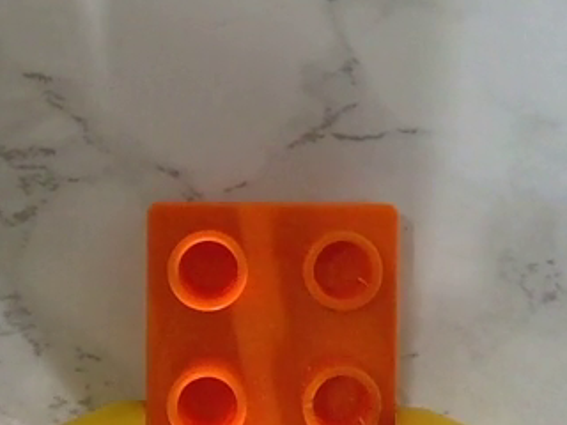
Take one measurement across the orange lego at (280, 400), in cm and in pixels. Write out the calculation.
Actual size ≈ 3.0 cm
Edges: (148, 399), (394, 402)
Size in the image = √((394 - 148)² + (402 - 399)²) = 246 px
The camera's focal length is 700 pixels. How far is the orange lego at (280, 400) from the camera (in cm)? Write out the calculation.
Distance = focal length · actual size / size in the image = 700 · 3.0 / 246 = 8.5 cm
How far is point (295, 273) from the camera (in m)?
0.085
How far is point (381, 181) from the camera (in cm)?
9.7
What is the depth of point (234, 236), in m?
0.085
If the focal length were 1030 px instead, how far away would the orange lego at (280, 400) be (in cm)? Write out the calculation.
Distance = focal length · actual size / size in the image = 1030 · 3.0 / 246 = 12.6 cm
